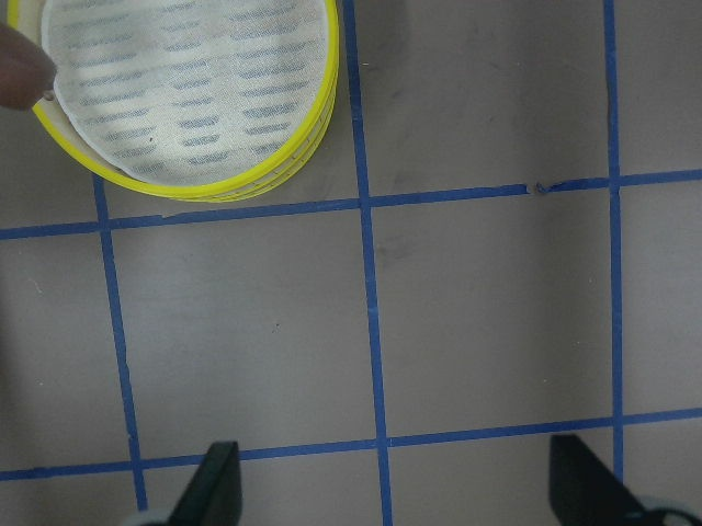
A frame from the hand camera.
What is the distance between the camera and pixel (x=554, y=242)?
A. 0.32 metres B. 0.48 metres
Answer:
B. 0.48 metres
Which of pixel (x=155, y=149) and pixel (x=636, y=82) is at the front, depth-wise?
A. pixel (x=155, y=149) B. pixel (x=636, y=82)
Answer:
A. pixel (x=155, y=149)
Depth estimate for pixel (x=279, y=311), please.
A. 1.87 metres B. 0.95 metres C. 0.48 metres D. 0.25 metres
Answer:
C. 0.48 metres
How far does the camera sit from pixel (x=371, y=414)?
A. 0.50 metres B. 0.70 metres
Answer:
A. 0.50 metres
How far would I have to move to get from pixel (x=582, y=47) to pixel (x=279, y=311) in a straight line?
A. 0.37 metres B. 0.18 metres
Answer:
A. 0.37 metres
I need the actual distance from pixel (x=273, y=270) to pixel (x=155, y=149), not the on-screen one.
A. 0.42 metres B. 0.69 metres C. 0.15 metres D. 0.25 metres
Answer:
C. 0.15 metres
